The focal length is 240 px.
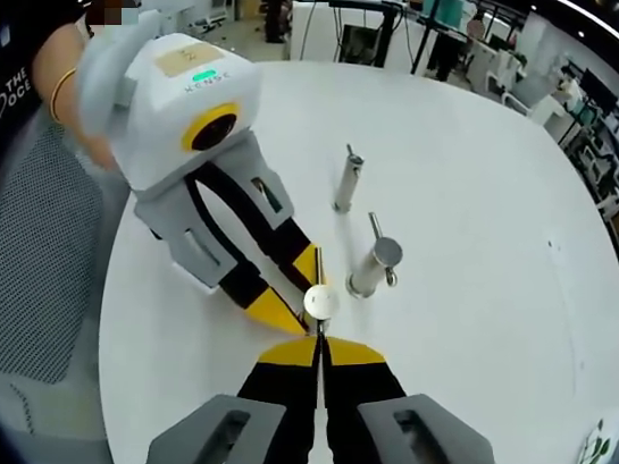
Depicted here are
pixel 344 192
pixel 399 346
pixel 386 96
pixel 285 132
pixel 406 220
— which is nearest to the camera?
pixel 399 346

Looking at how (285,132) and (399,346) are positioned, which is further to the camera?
(285,132)

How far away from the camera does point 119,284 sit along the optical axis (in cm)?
17.1

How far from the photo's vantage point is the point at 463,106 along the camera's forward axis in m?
0.412

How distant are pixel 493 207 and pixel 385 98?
0.847 feet

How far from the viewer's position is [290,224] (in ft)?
0.491

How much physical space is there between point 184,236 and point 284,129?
0.730 feet

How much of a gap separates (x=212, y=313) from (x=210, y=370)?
0.151 ft

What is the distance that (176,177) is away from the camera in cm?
10.7

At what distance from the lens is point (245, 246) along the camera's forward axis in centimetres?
20.2

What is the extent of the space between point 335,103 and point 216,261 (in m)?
0.315

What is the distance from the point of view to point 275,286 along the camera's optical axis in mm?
187

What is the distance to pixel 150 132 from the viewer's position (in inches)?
2.40

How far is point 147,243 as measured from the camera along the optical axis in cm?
19.4

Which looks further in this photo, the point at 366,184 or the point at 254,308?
the point at 366,184

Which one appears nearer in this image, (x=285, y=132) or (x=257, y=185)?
(x=257, y=185)

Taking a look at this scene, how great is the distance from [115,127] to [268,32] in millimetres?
3775

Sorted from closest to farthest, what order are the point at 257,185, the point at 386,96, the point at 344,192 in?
the point at 257,185 < the point at 344,192 < the point at 386,96

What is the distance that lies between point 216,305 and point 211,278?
2.67 inches

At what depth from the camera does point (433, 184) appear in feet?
0.857

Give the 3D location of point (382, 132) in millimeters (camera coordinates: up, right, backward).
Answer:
(139, 101, -304)

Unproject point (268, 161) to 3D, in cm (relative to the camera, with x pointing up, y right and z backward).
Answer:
(7.8, -4.5, -25.6)

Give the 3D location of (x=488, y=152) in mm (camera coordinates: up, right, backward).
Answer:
(142, 321, -324)
